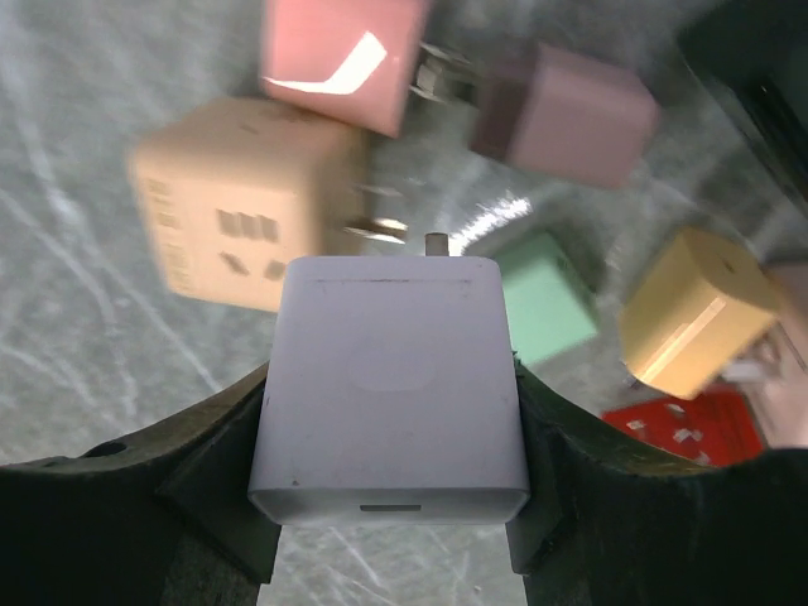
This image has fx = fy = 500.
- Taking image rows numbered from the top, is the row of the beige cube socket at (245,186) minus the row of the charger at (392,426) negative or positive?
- negative
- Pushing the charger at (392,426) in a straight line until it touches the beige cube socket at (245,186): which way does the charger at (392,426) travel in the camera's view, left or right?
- left
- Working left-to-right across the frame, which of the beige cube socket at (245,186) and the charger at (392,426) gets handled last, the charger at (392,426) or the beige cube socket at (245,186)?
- the charger
